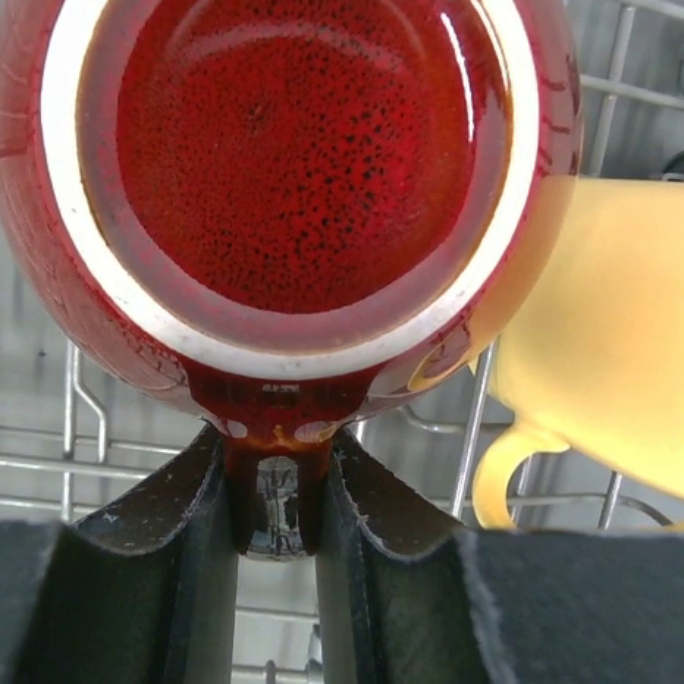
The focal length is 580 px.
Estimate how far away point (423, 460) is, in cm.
25.0
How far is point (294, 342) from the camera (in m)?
0.081
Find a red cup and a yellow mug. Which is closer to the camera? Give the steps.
Red cup: at (279, 171), depth ~ 7.9 cm
Yellow mug: at (646, 348), depth ~ 12.7 cm
Compare the depths: 7.9 < 12.7
Closer: red cup
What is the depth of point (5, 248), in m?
0.230
